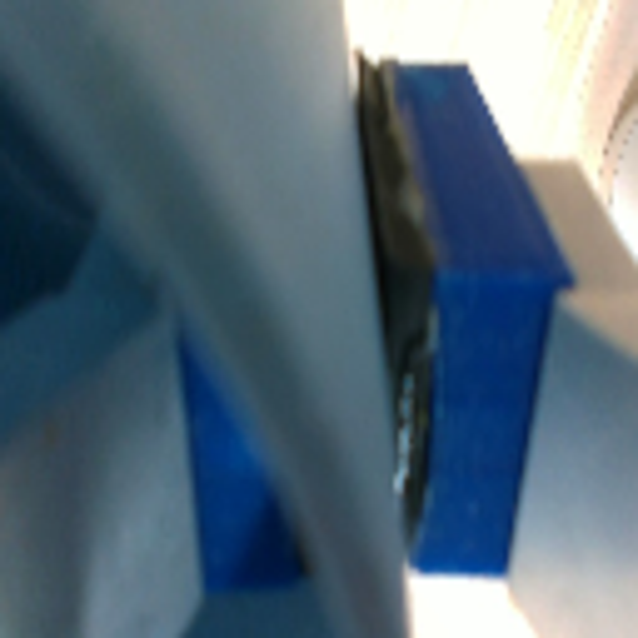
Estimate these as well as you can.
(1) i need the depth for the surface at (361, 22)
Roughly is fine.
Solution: About 459 mm from the camera.
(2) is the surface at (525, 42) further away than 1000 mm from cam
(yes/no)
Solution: No
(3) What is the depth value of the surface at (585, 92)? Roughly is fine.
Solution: I'd estimate 481 mm.
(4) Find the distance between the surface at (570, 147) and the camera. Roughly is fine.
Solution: It's roughly 494 mm from the lens.
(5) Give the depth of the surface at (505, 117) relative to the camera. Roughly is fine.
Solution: Looks like 485 mm.
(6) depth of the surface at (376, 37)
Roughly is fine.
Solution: Estimated at 463 mm.
